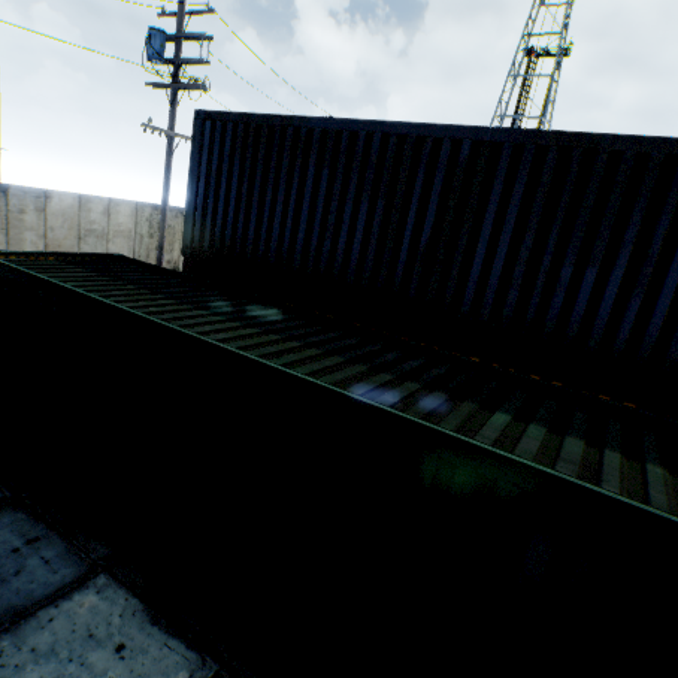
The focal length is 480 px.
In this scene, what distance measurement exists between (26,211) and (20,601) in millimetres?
14482

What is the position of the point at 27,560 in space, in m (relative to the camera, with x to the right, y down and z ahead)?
(-3.63, 2.58, 5.30)

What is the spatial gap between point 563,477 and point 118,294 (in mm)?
5621

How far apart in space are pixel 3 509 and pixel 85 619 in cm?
227

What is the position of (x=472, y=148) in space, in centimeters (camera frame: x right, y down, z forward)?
(196, -283, 729)

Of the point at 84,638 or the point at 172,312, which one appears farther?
the point at 172,312

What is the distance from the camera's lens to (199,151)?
9824mm

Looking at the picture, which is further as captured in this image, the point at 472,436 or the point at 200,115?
the point at 200,115

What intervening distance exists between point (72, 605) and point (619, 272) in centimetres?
771

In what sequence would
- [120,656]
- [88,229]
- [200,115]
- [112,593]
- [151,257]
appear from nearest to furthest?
[120,656] < [112,593] < [200,115] < [88,229] < [151,257]

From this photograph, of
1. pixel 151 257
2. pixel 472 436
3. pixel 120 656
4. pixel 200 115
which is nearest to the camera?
pixel 472 436

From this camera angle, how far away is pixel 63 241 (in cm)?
1668

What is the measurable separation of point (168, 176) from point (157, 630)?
13180 millimetres

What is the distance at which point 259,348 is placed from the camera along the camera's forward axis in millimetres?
5178

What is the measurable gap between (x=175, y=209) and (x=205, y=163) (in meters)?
11.8

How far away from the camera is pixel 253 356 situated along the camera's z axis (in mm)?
4464

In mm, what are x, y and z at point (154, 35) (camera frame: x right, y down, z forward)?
(-5265, -8605, 13405)

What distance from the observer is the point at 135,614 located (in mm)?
4933

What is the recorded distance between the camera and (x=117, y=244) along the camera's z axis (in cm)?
1858

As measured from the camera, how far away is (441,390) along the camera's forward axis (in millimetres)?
4888

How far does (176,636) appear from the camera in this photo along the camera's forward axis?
4.79 metres

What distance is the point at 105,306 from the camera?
539cm

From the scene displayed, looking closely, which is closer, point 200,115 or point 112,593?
point 112,593
